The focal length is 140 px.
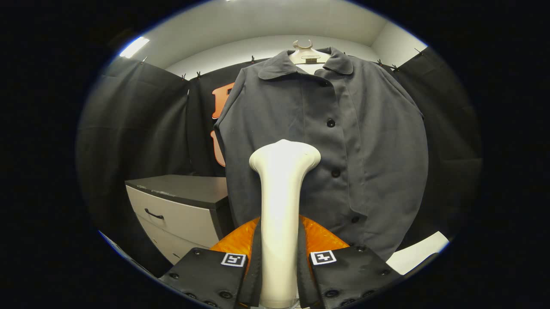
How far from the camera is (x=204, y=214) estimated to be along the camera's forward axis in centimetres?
24.0

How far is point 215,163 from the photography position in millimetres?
1033

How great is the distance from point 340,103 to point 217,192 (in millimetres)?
353

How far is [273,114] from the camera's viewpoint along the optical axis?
0.837 feet

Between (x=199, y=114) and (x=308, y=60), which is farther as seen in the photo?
(x=199, y=114)

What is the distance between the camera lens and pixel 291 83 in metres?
0.251

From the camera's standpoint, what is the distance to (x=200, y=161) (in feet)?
3.408

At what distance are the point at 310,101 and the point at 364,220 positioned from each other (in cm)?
26.9

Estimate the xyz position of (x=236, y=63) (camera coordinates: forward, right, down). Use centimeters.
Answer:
(98.8, -40.3, -106.0)

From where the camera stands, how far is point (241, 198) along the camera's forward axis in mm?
239

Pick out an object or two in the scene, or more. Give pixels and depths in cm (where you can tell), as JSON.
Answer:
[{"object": "dark grey buttoned cloth coat", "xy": [370, 142], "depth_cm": 21.2}, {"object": "cream hanger", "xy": [306, 54]}, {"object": "white plastic garment steamer", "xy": [282, 206], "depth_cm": 11.5}, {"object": "grey drawer cabinet", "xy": [181, 206], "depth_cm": 24.9}]

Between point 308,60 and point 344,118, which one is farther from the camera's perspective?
point 308,60

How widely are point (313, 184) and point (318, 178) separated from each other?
0.014 m

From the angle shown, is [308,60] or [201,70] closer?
[308,60]

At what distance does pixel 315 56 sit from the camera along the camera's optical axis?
0.253 metres

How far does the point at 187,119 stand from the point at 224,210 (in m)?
1.156

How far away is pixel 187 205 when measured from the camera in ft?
0.808

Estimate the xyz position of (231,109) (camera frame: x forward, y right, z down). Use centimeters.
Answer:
(26.2, -9.6, -11.9)
